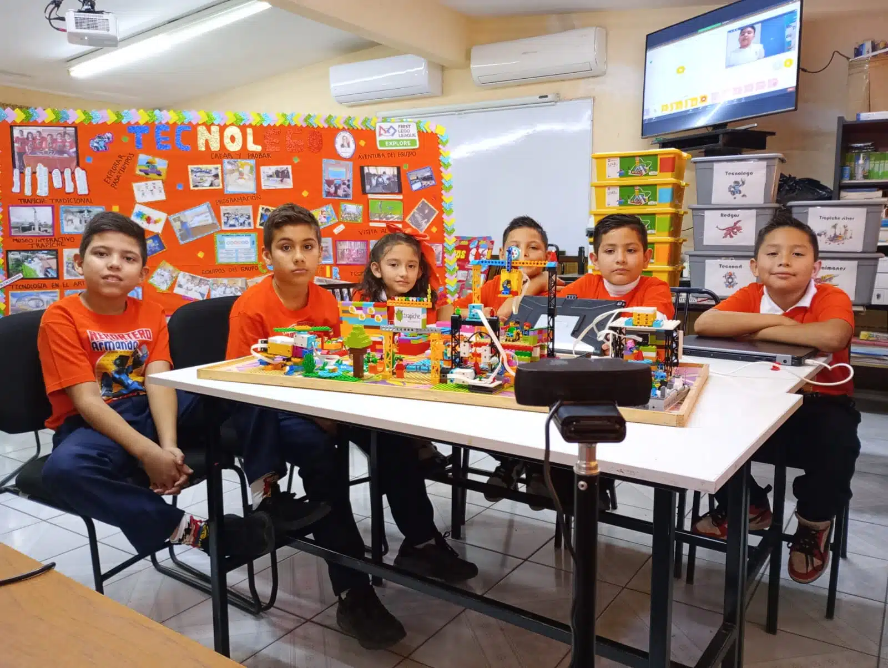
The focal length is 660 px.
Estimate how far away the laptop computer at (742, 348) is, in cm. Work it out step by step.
Endpoints: (683, 344), (815, 357)
Actual size ≈ 34.6 cm
Apparent size = √((815 − 683)² + (357 − 344)²) = 133 px
Depth = focal length × actual size / apparent size = 660 × 34.6 / 133 = 171.7 cm
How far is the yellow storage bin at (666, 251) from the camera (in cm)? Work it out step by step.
Endpoints: (648, 243), (683, 243)
Actual size ≈ 20.0 cm
Apparent size = 683 − 648 = 35 px
Depth = focal length × actual size / apparent size = 660 × 20.0 / 35 = 377.1 cm
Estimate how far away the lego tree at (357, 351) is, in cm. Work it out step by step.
Endpoints: (364, 328), (353, 375)
Actual size ≈ 11.0 cm
Apparent size = √((364 − 353)² + (375 − 328)²) = 48 px
Depth = focal length × actual size / apparent size = 660 × 11.0 / 48 = 151.2 cm
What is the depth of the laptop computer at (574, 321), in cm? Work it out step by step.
Endpoints: (511, 322), (624, 303)
Actual size ≈ 27.8 cm
Apparent size = √((624 − 511)² + (322 − 303)²) = 115 px
Depth = focal length × actual size / apparent size = 660 × 27.8 / 115 = 159.5 cm
